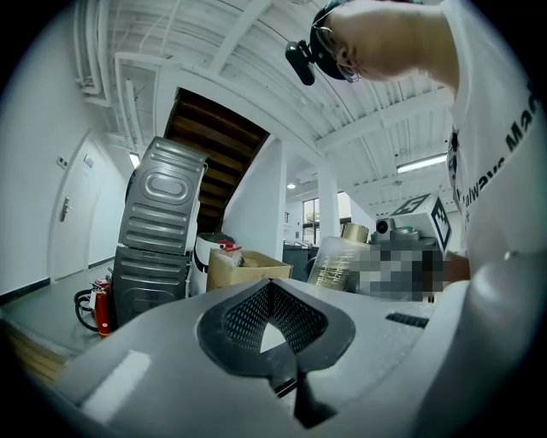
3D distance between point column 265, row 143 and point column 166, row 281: 1.96 m
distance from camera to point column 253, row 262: 1.38 m
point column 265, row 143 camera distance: 1.74 m
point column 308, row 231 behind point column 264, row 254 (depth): 4.01 m
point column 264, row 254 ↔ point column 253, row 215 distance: 0.60 m
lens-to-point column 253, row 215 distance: 1.75 m
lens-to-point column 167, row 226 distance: 0.74 m
